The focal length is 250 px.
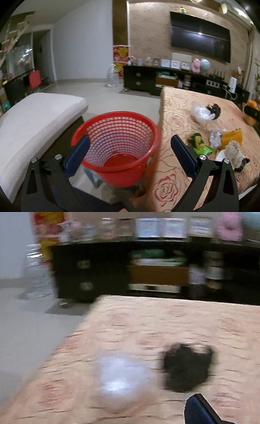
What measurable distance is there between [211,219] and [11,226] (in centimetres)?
168.9

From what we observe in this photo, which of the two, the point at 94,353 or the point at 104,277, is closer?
the point at 94,353

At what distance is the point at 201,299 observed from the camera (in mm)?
1444

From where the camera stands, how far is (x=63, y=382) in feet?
1.238

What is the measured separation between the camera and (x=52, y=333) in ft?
4.396

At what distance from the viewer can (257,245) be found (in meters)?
1.194

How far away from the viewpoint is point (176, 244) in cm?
130.0

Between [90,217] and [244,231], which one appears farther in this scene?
[90,217]

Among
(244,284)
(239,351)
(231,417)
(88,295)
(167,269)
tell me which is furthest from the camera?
(88,295)

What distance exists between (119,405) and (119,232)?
1264mm

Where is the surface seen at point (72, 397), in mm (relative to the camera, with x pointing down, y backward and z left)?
(118, -344, 83)

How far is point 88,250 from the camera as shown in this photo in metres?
1.420

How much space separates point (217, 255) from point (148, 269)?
438 mm

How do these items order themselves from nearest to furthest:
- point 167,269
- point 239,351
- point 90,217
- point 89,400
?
1. point 89,400
2. point 239,351
3. point 167,269
4. point 90,217

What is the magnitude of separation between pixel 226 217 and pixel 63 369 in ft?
3.891

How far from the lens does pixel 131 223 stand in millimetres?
1384

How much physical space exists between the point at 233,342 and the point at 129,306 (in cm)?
28.0

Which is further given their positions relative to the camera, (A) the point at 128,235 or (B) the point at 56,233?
(B) the point at 56,233

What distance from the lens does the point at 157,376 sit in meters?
0.386

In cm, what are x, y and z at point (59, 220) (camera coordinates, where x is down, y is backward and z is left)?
(-78.0, -179.2, 52.6)

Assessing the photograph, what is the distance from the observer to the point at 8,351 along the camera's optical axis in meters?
1.197

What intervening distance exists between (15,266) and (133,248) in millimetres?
1348

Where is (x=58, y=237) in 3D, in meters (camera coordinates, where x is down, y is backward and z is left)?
(-0.656, -1.853, 0.551)
